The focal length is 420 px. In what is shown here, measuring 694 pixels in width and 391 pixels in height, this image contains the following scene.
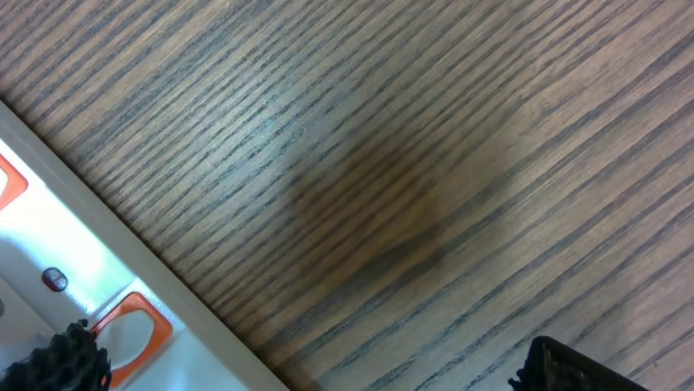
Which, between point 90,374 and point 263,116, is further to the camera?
point 263,116

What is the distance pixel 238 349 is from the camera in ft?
0.406

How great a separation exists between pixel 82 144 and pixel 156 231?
0.035m

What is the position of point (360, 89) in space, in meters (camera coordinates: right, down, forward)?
(0.004, -0.031, 0.125)

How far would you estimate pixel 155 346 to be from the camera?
0.109 meters

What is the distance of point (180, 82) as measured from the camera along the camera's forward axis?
4.89 inches

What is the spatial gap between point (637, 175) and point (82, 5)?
173 millimetres

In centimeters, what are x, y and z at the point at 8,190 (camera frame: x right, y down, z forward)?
(-8.9, -0.1, 10.5)

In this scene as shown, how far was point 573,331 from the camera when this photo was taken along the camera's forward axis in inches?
5.18

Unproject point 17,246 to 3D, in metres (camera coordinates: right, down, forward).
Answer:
(-0.086, 0.013, 0.104)

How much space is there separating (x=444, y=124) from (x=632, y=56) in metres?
0.057

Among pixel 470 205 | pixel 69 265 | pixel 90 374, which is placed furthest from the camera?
pixel 470 205

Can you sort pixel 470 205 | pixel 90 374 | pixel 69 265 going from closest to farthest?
1. pixel 90 374
2. pixel 69 265
3. pixel 470 205

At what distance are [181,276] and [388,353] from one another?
0.225 ft

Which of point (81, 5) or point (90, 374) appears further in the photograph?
point (81, 5)

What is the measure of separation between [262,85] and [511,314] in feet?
0.335

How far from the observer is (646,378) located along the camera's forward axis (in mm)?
133

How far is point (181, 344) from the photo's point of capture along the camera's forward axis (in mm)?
111

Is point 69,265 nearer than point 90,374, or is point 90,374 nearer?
point 90,374

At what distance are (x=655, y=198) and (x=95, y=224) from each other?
6.39 inches

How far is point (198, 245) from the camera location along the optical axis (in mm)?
128

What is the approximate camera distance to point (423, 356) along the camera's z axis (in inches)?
5.16

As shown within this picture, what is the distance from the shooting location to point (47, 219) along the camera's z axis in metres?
0.107
